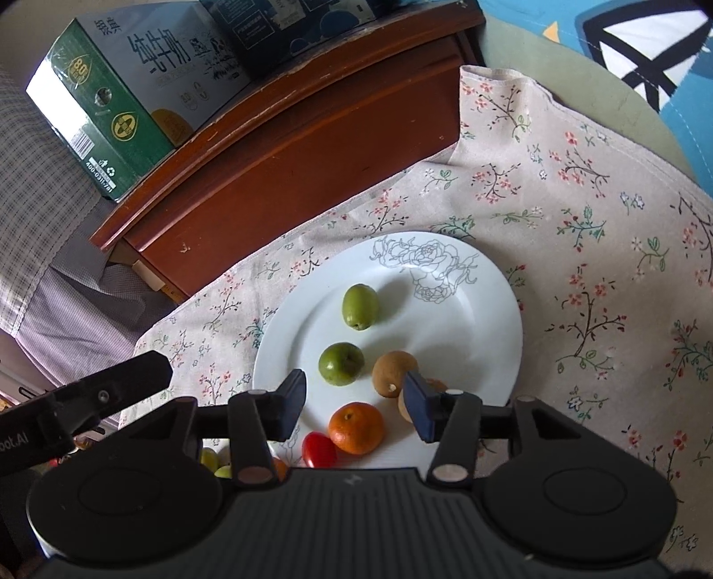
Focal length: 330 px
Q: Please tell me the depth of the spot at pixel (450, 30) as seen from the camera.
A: 21.0cm
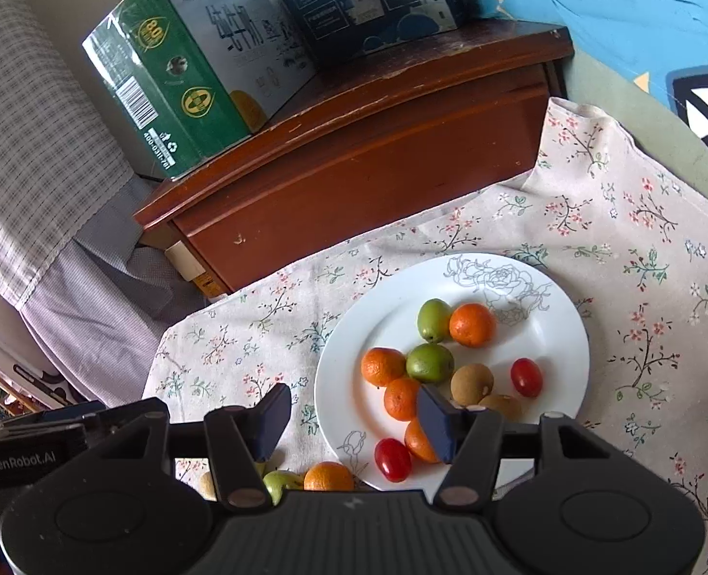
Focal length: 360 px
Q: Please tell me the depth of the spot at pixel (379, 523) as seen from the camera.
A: 4.8cm
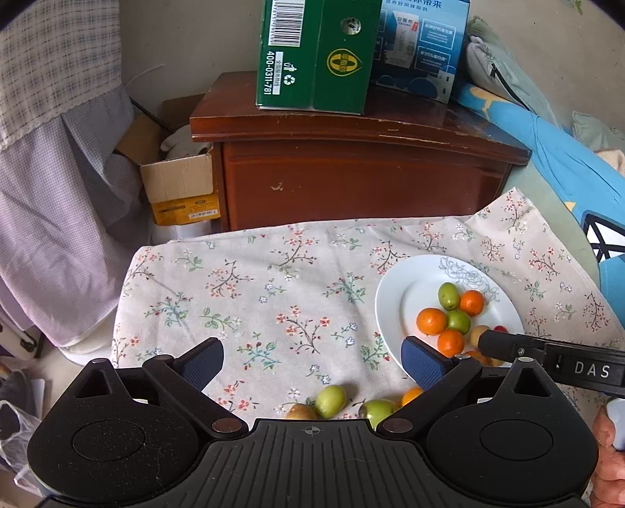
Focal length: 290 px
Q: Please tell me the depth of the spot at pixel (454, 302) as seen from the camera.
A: 30.5cm
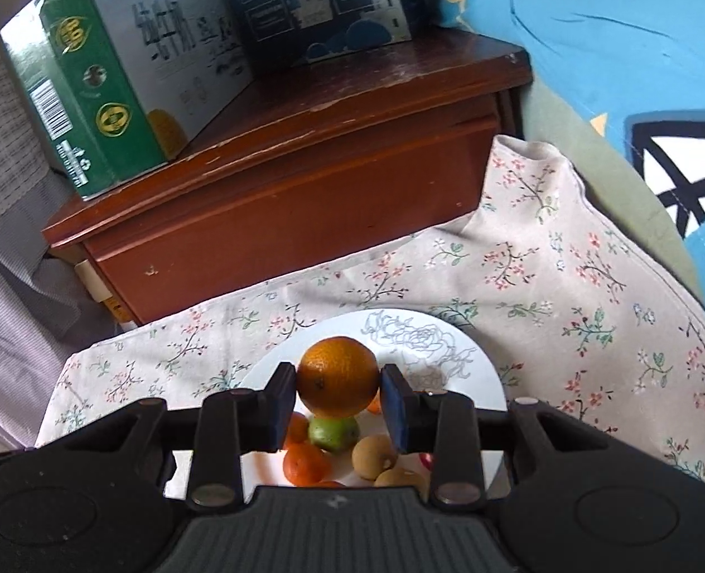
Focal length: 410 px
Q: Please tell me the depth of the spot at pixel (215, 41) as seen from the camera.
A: 42.3cm
